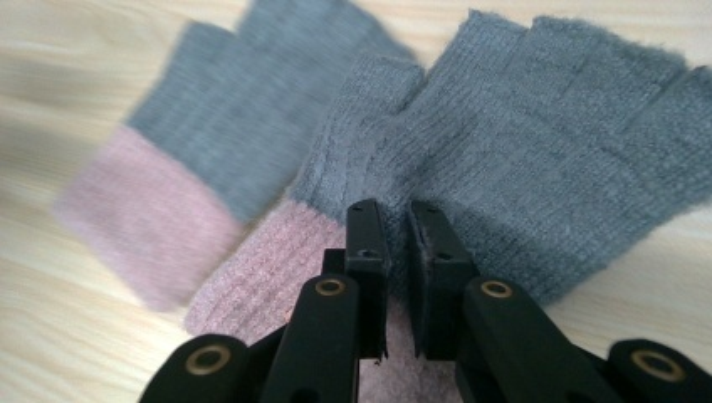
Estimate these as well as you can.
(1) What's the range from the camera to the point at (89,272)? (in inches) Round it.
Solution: About 7 in.
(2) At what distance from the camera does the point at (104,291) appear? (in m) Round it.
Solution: About 0.17 m.
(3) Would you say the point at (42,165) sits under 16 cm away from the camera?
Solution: No.
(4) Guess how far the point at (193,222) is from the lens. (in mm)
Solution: About 149 mm.
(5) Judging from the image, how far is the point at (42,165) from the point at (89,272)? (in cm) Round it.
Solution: About 7 cm.
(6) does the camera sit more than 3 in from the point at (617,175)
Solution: Yes.
